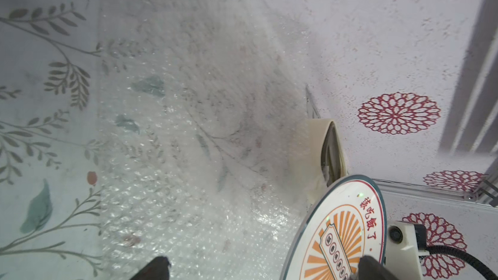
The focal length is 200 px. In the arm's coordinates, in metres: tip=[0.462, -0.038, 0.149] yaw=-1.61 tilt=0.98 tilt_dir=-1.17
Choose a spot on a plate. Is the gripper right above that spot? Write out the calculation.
Plate: pixel (341, 233)
Going straight down, the gripper lands at: (141, 203)
Gap right in the image ≈ 0.119 m
Gap up in the image ≈ -0.034 m
Image right, in the arm's axes = (cos(yaw), sin(yaw)) = (cos(-1.61), sin(-1.61)) = (-0.039, -0.999)
Image up, in the arm's axes = (-sin(yaw), cos(yaw)) = (0.999, -0.039)
Move = gap right × image right + gap up × image up = 0.119 × (-0.039, -0.999) + (-0.034) × (0.999, -0.039) = (-0.039, -0.118) m
New position = tip + move = (0.462, -0.038) + (-0.039, -0.118) = (0.423, -0.156) m
Length of the move = √((-0.039)² + (-0.118)²) = 0.124 m
Lined up (within 0.02 m)? 0.124 ≥ 0.02, so no
